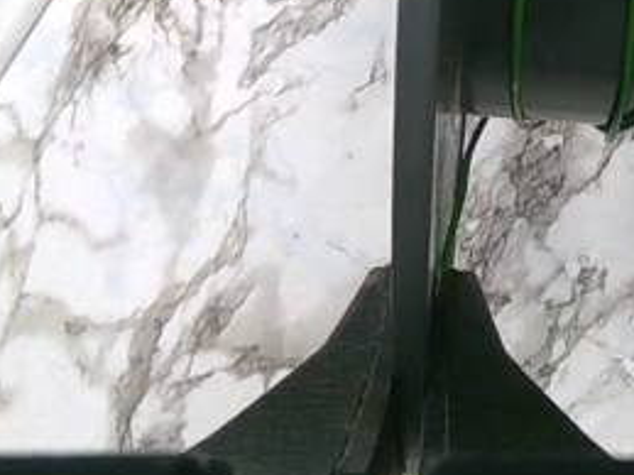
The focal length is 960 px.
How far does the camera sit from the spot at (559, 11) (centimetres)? 14.7 centimetres
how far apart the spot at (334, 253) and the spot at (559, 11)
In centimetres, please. 29.2 centimetres
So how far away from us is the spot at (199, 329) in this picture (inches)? 18.4 inches
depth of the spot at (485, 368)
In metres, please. 0.101 metres
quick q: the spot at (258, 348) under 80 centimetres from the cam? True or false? True
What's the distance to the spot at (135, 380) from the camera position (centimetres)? 48.5 centimetres
